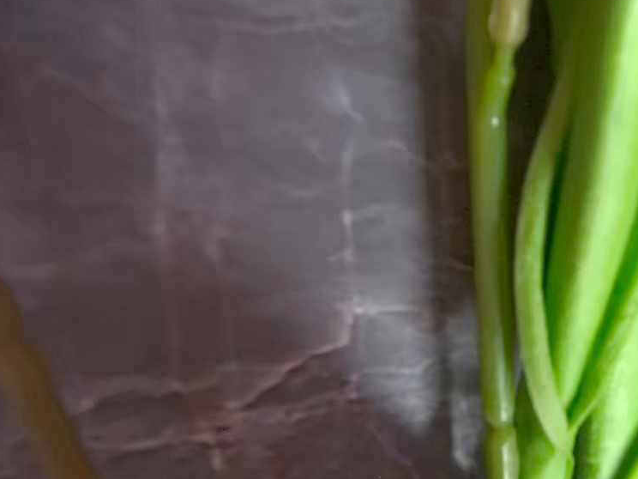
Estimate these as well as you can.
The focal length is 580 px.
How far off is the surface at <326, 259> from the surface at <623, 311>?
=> Just about 4.3 centimetres.
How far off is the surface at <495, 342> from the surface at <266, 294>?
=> Just about 3.3 centimetres.
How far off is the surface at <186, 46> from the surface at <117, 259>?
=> Just about 2.4 centimetres.
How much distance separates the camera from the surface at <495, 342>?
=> Roughly 8.3 centimetres.
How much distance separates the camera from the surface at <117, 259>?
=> About 7.6 centimetres.
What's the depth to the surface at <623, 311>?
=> Looks like 7.5 centimetres.
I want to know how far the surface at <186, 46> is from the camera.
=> The camera is 7.4 centimetres from the surface at <186, 46>.
